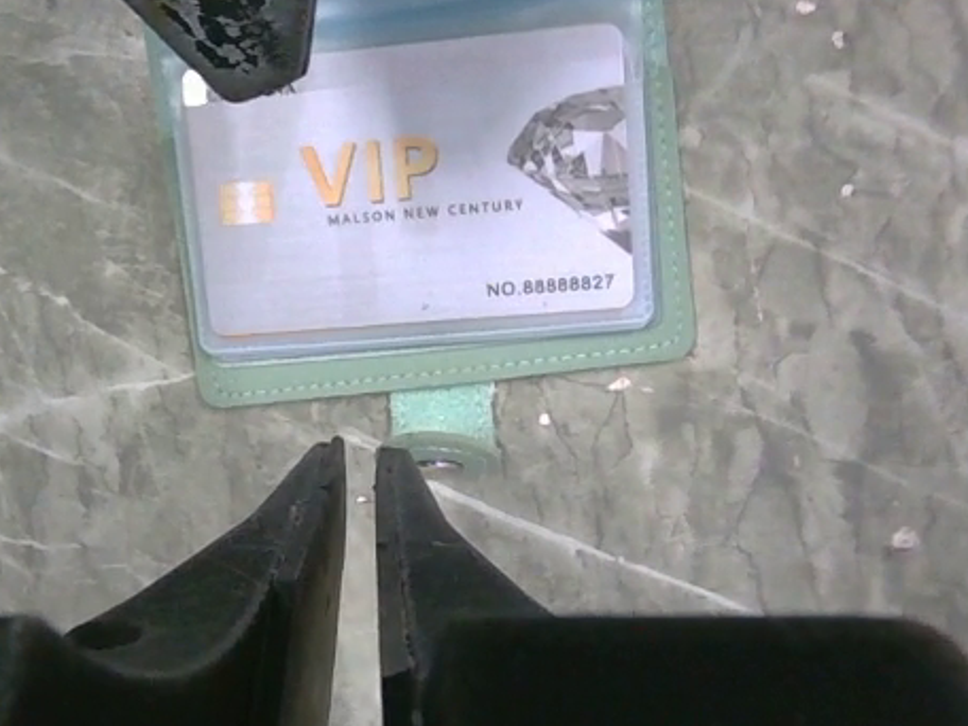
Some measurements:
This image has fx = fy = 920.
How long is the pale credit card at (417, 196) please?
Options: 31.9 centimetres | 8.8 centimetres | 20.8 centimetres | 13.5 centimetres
8.8 centimetres

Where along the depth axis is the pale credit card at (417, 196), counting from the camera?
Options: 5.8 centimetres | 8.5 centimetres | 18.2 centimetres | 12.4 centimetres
18.2 centimetres

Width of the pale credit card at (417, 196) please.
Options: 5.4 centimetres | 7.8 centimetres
5.4 centimetres

